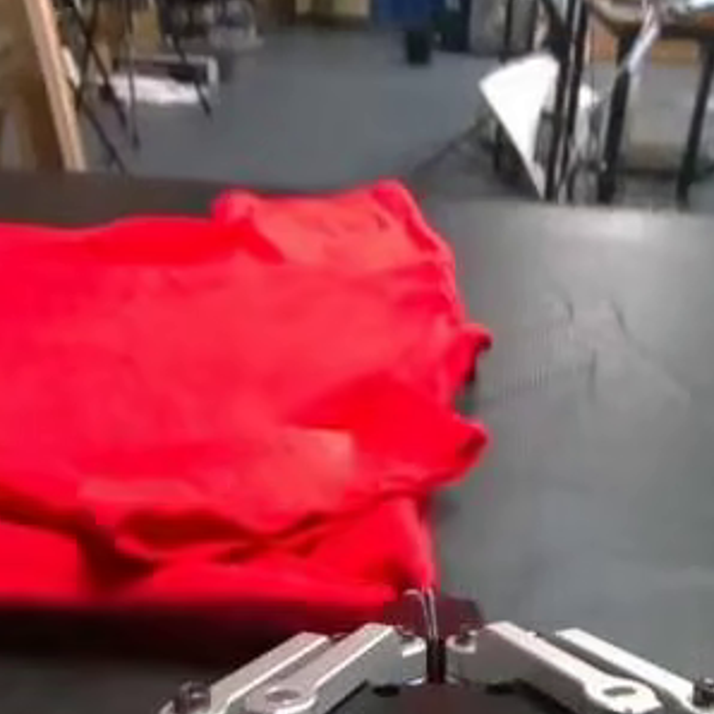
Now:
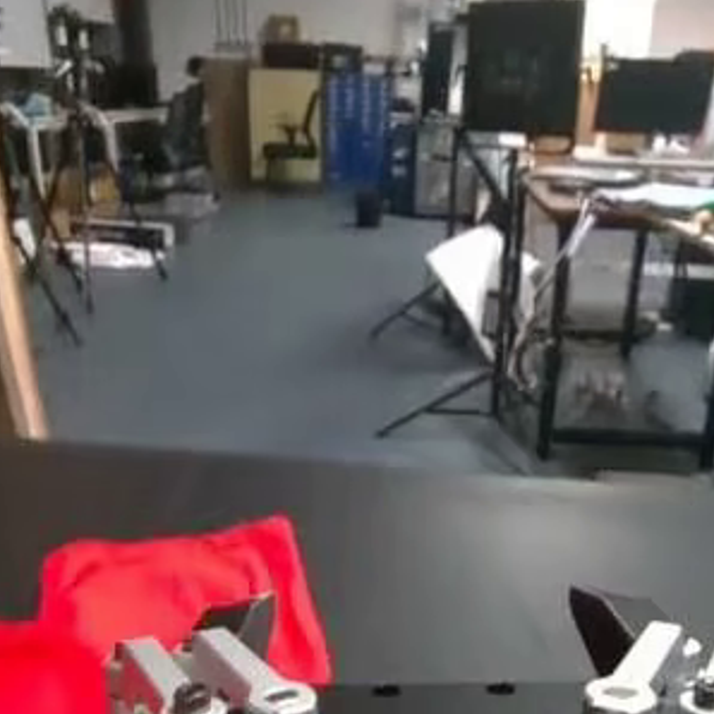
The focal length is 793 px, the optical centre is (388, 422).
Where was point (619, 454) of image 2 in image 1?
hidden
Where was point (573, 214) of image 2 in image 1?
[636, 25]
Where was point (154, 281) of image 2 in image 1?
[199, 116]
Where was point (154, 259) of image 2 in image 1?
[199, 94]
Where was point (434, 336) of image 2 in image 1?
[485, 171]
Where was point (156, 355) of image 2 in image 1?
hidden
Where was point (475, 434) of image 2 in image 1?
hidden
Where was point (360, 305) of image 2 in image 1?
[409, 142]
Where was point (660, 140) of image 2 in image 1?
out of view
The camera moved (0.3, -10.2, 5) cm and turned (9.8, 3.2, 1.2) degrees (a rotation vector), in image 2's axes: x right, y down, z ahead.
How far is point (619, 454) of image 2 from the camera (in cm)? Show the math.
In image 1: hidden, so can't triangulate
Estimated depth ≈ 239.0 cm
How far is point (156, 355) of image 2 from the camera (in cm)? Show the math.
In image 1: hidden, so can't triangulate
Estimated depth ≈ 318.4 cm
